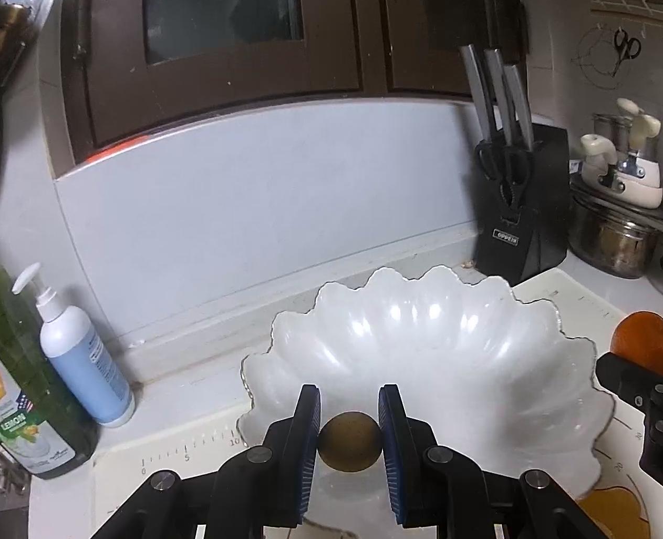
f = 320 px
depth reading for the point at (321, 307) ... 30.9 cm.
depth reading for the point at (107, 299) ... 28.5 cm.
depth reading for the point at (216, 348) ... 34.9 cm.
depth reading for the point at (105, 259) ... 27.2 cm.
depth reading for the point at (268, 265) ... 36.2 cm.
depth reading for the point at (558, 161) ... 33.6 cm.
